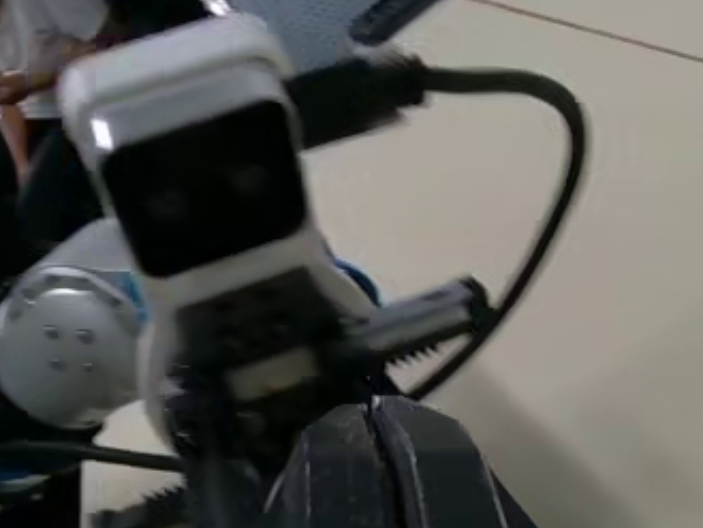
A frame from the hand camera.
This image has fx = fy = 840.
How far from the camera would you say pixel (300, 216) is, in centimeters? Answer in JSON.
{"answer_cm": 19}
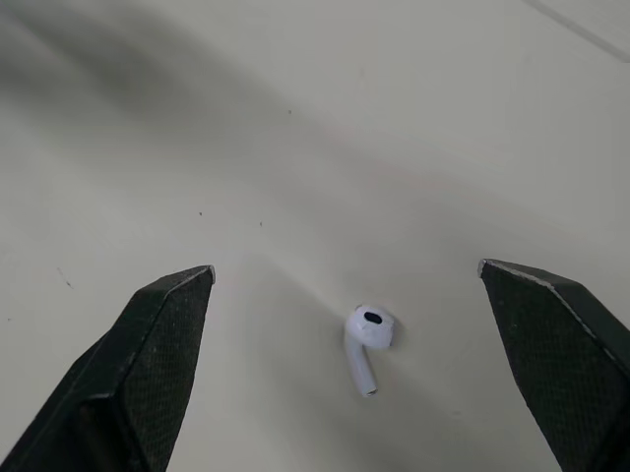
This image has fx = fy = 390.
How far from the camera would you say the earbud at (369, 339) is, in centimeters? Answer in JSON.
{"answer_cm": 14}
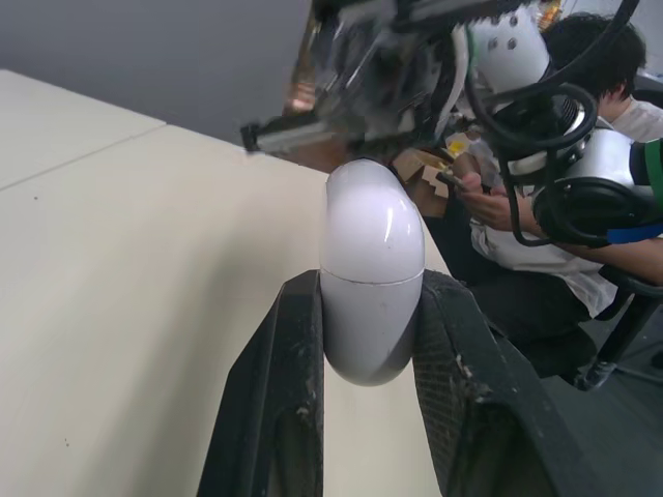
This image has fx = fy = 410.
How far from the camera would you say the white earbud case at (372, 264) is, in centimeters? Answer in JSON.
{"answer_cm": 7}
